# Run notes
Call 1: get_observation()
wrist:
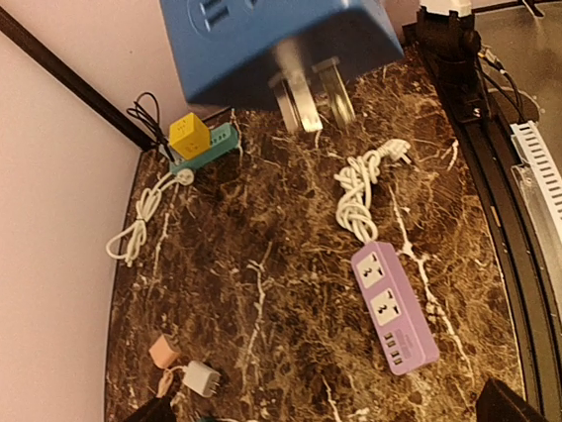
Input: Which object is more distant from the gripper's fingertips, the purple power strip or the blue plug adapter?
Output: the purple power strip
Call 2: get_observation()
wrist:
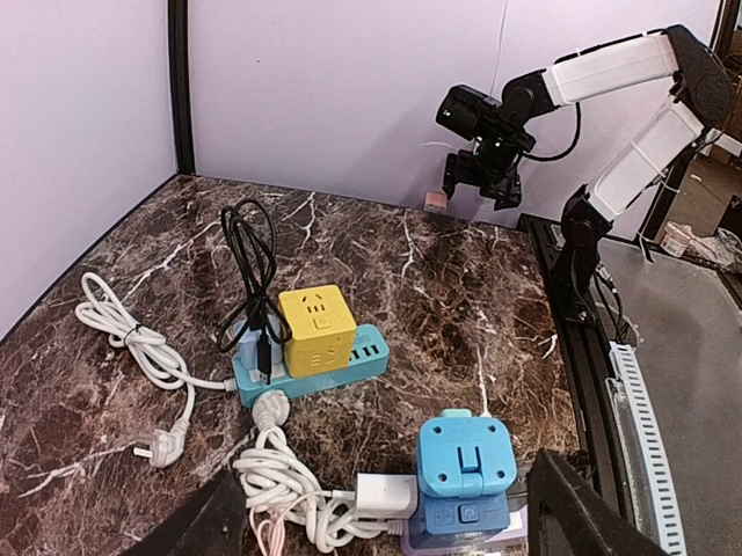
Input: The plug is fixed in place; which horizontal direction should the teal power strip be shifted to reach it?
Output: left
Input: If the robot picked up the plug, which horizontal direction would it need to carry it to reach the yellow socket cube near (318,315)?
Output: right
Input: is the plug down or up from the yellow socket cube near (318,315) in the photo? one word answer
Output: down
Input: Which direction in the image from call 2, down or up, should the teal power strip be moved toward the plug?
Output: down
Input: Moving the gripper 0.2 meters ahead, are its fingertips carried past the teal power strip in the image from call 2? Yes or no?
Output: no
